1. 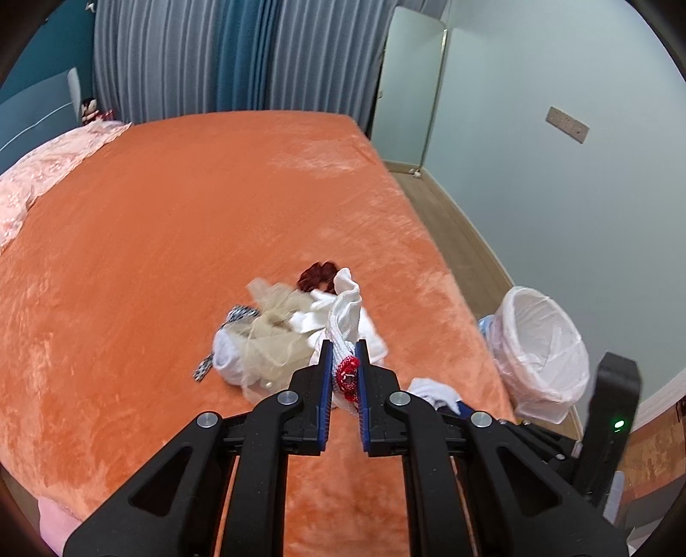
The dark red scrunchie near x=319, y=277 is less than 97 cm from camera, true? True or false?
True.
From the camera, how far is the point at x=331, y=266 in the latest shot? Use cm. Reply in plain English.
The estimated depth of the point at x=331, y=266 in the latest shot from the camera is 42.1 cm.
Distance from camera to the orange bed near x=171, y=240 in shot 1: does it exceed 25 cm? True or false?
True.
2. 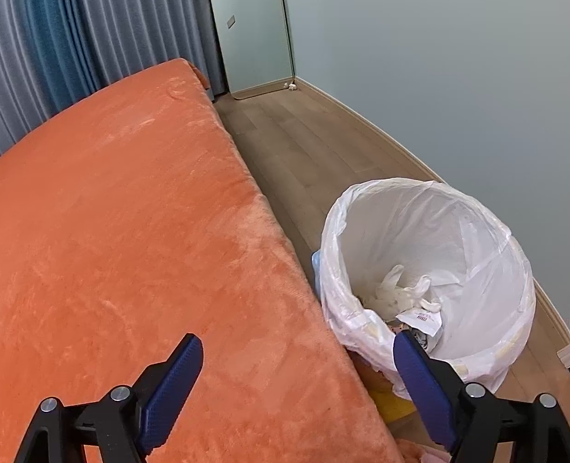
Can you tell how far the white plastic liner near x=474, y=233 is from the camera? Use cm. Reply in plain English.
From where the picture was taken, the white plastic liner near x=474, y=233 is about 32.2 cm away.
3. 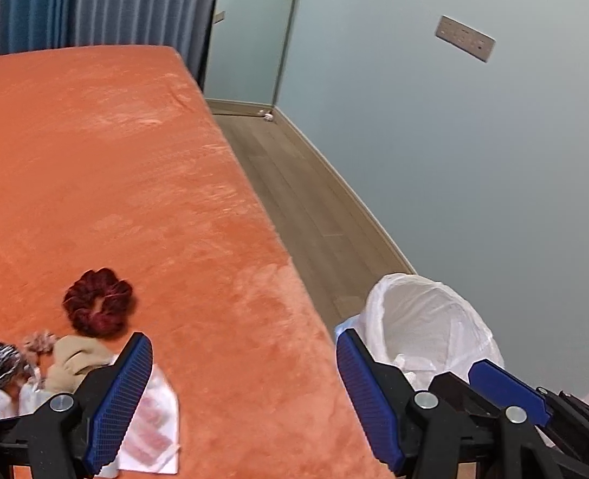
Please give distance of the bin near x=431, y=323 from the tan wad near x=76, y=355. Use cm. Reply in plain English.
The estimated distance from the tan wad near x=76, y=355 to the bin near x=431, y=323 is 51.7 cm.
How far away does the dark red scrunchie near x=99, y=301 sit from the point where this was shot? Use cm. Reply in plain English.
The dark red scrunchie near x=99, y=301 has a depth from the camera of 31.3 cm.
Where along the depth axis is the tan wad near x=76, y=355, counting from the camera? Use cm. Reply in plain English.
The tan wad near x=76, y=355 is at a depth of 23.3 cm.
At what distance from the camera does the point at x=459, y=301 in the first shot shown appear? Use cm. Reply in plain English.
In camera coordinates, the point at x=459, y=301 in the first shot shown has a depth of 45.2 cm.
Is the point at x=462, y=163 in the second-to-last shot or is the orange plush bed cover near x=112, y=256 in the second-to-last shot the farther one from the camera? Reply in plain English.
Looking at the point at x=462, y=163 in the second-to-last shot and the orange plush bed cover near x=112, y=256 in the second-to-last shot, the one further back is the point at x=462, y=163 in the second-to-last shot.
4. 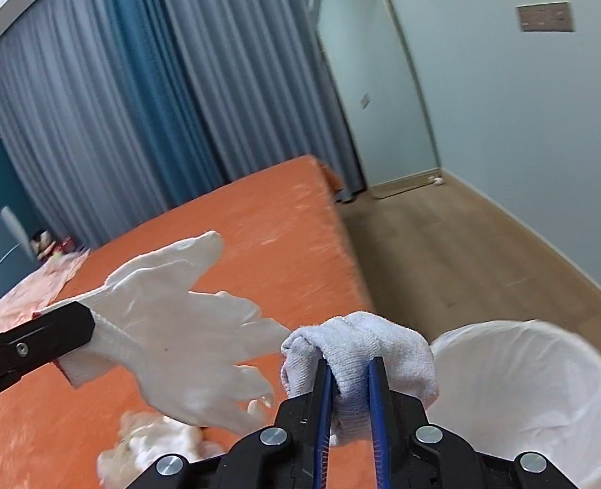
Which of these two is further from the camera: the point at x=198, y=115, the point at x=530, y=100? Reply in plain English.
Out of the point at x=198, y=115 and the point at x=530, y=100, the one further from the camera is the point at x=198, y=115.
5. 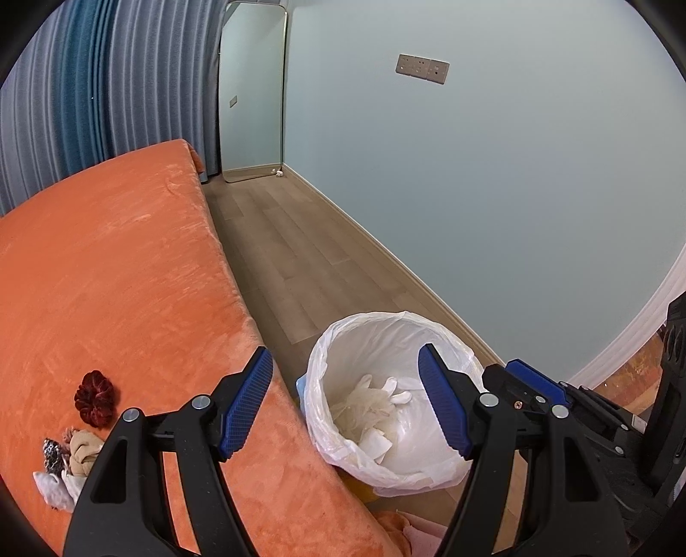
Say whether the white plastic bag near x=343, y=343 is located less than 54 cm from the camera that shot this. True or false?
True.
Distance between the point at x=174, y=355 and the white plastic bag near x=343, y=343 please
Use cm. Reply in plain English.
Measured in 3D, the distance from the point at x=174, y=355 to the white plastic bag near x=343, y=343 is 24.5 cm.
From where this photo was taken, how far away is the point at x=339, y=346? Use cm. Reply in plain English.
From the lens, the point at x=339, y=346 is about 36.1 cm away.
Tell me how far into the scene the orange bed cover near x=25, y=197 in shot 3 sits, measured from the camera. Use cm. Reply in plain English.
The z-distance from the camera to the orange bed cover near x=25, y=197 in shot 3 is 38.9 cm.
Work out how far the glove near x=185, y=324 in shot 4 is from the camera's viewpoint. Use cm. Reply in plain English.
Looking through the camera, the glove near x=185, y=324 in shot 4 is about 15.2 cm away.
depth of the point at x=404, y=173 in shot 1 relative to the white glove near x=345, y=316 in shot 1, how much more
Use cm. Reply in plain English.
Subtracting the depth of the white glove near x=345, y=316 in shot 1 from that of the point at x=404, y=173 in shot 1 gives 188.9 cm.
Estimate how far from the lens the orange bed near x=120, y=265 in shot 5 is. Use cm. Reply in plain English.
Seen from the camera, the orange bed near x=120, y=265 in shot 5 lies at a depth of 39.7 cm.
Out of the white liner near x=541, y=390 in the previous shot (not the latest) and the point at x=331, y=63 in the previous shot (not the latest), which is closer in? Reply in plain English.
From the camera's viewpoint, the closer of the white liner near x=541, y=390 in the previous shot (not the latest) and the point at x=331, y=63 in the previous shot (not the latest) is the white liner near x=541, y=390 in the previous shot (not the latest).
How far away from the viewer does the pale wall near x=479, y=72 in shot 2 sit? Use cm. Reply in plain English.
The camera sees the pale wall near x=479, y=72 in shot 2 at a depth of 63.7 cm.
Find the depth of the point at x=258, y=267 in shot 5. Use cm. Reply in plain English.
The range from the camera to the point at x=258, y=267 in shot 5 is 114.5 cm.
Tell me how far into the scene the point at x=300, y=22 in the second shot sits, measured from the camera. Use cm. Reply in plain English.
The range from the camera to the point at x=300, y=22 in the second shot is 147.0 cm.
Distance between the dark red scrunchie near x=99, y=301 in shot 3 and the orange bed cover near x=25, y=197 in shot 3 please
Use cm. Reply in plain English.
Taking depth into account, the dark red scrunchie near x=99, y=301 in shot 3 and the orange bed cover near x=25, y=197 in shot 3 are 25.6 cm apart.
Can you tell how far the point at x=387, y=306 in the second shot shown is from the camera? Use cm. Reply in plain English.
The camera sees the point at x=387, y=306 in the second shot shown at a depth of 41.6 cm.
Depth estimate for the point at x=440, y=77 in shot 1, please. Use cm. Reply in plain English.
The z-distance from the camera to the point at x=440, y=77 in shot 1 is 154.3 cm.
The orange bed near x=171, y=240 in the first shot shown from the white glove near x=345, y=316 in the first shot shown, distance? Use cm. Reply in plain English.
distance from the orange bed near x=171, y=240 in the first shot shown to the white glove near x=345, y=316 in the first shot shown is roughly 46.2 cm
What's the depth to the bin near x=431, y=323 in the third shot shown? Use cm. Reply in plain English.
The bin near x=431, y=323 in the third shot shown lies at roughly 52.6 cm from the camera.
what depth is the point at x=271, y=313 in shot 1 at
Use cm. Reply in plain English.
Along the camera's viewing axis, the point at x=271, y=313 in shot 1 is 29.3 cm out.
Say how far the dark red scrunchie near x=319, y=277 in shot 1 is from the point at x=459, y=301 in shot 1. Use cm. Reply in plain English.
distance from the dark red scrunchie near x=319, y=277 in shot 1 to the point at x=459, y=301 in shot 1 is roughly 25.7 cm
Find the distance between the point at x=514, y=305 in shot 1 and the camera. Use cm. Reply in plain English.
Along the camera's viewing axis, the point at x=514, y=305 in shot 1 is 46.6 cm out.
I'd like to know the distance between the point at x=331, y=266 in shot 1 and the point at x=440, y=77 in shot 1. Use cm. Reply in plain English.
Measured in 3D, the distance from the point at x=331, y=266 in shot 1 to the point at x=440, y=77 in shot 1 is 209.2 cm.
